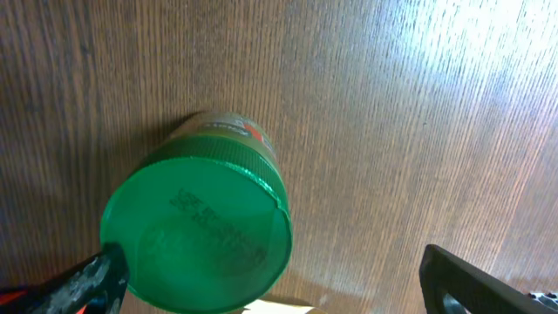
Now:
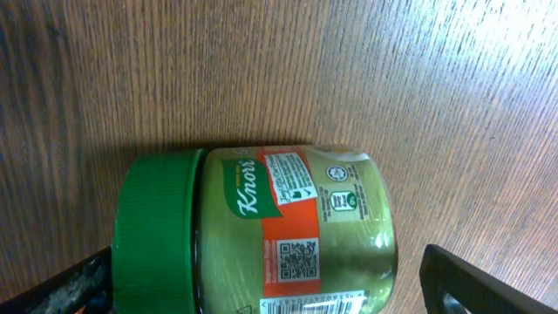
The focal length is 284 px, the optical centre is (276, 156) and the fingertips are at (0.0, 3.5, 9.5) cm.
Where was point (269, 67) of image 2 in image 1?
[243, 72]
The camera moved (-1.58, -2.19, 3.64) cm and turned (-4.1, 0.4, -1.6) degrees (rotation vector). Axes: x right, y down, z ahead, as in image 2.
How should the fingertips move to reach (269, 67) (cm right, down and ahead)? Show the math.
Same point in image 1: (243, 72)
Lens distortion: small
Corrected for the turn = (243, 72) rotated by (4.1, -0.4, 1.6) degrees = (243, 48)
Shift in x = 243 − 269 = -26 px
Pixels from centre = 243 − 276 = -33 px
Depth = (focal length × move right − pixels from centre × move ahead) ÷ shift = (284 × (-1.58) − (-33) × 3.64) ÷ (-26) = (-448.72 − (-120.12)) ÷ (-26) = -328.6 ÷ (-26) = 12.6 cm
Right of the camera = (x − centre x) × depth ÷ focal length = (269 − 276) × 12.6 ÷ 284 = -0.3 cm
Down from the camera = (y − centre y) × depth ÷ focal length = (67 − 156) × 12.6 ÷ 284 = -3.9 cm
Offset = (right, down, depth) − fingertips = (-0.3, -3.9, 12.6) − (0.0, 3.5, 9.5) = (-0.3, -7.4, 3.1) cm
Between the fingers? no
